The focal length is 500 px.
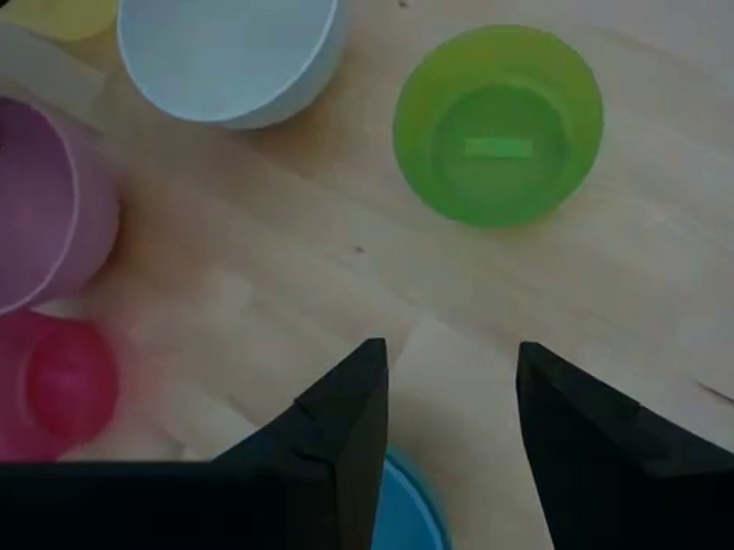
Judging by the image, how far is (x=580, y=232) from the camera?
308 mm

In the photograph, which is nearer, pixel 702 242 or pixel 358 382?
pixel 358 382

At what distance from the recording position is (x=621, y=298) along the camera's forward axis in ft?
0.98

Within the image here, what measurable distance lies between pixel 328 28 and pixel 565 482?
280mm

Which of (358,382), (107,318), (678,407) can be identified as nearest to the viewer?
(358,382)

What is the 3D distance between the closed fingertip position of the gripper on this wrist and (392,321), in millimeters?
232

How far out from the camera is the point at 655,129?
0.30 metres

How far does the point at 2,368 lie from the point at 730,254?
53.6cm

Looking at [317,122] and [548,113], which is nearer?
[548,113]

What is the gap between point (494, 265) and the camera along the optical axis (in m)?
0.32

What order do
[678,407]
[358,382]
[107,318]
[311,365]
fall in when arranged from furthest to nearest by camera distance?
[107,318], [311,365], [678,407], [358,382]

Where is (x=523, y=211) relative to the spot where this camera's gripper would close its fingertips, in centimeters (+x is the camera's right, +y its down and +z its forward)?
(7.9, -5.8, 19.3)

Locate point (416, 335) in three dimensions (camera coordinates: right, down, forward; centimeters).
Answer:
(3.4, 4.1, 33.5)

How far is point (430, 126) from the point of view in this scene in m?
0.33

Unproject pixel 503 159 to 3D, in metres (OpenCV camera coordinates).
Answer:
(0.091, -0.077, 0.323)

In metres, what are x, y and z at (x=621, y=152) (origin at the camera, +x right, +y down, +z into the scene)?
(0.163, -0.079, 0.304)

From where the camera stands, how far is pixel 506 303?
319 mm

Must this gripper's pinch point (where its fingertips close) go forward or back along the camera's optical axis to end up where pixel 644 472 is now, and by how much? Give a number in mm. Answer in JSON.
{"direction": "back", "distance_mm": 54}

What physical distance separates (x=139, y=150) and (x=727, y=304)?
0.44 meters

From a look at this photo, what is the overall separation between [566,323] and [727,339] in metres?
0.09

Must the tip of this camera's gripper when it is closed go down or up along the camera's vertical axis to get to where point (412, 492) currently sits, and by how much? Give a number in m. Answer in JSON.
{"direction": "down", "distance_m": 0.098}

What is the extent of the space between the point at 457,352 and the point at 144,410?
9.74 inches

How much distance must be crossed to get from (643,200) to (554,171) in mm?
58

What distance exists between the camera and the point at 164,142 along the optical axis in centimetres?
40.5

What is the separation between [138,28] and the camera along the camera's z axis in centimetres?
33.4

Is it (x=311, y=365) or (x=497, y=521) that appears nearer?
(x=497, y=521)

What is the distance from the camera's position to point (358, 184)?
0.35 meters
